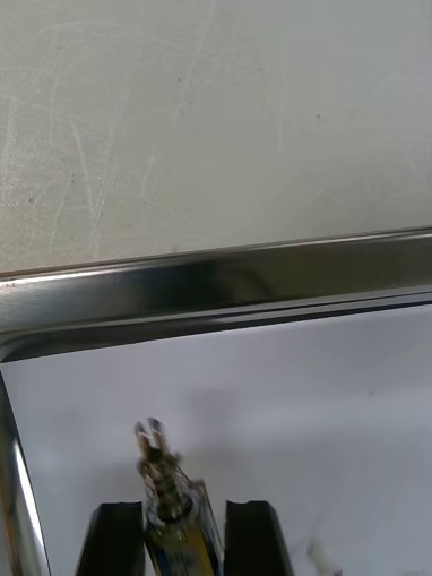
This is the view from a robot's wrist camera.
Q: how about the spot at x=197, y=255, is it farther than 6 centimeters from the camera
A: Yes
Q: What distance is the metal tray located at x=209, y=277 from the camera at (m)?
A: The distance between the lens and the metal tray located at x=209, y=277 is 0.091 meters.
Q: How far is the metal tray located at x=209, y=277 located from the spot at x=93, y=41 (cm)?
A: The distance from the metal tray located at x=209, y=277 to the spot at x=93, y=41 is 7.1 centimeters.
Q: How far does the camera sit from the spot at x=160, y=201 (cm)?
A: The range from the camera to the spot at x=160, y=201 is 12.0 centimeters.
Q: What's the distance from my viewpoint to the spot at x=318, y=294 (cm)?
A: From the viewpoint of this photo, the spot at x=318, y=294 is 9.4 centimeters away.
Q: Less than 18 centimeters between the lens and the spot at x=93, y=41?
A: Yes
